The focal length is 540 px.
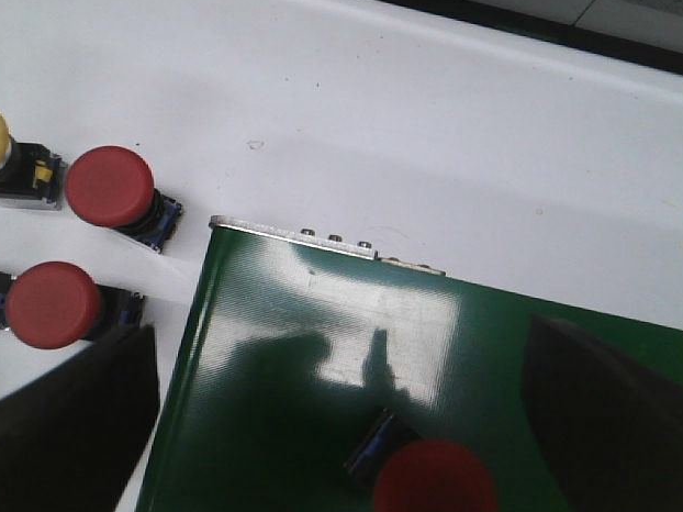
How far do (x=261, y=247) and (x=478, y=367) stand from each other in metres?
0.11

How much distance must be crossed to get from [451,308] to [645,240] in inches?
6.49

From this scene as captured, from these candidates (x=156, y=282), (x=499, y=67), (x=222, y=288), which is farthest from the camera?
(x=499, y=67)

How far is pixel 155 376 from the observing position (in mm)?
100

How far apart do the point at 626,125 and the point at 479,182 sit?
0.354 feet

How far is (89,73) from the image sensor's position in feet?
1.08

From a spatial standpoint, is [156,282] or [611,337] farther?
[156,282]

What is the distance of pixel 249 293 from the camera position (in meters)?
0.24

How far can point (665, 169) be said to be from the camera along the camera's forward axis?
1.138 feet

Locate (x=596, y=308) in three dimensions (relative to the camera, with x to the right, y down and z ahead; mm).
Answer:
(153, 31, 326)

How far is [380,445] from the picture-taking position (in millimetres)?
233

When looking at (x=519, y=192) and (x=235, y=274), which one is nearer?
(x=235, y=274)

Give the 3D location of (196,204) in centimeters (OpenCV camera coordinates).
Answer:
(-8.7, -3.0, 32.0)

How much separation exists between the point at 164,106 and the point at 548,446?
30.3 cm

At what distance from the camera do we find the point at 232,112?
0.33m

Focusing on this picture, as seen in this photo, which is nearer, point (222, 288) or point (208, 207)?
point (222, 288)

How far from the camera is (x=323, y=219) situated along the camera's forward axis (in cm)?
32.5

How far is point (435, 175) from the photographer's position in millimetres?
335

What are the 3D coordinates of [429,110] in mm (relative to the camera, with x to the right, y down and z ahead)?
(57, -93, 343)

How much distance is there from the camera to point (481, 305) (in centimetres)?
25.2

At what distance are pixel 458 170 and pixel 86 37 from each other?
248mm

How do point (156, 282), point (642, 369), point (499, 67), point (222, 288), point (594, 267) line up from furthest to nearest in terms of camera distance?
point (499, 67)
point (594, 267)
point (156, 282)
point (222, 288)
point (642, 369)

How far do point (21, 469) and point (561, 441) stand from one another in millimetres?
79
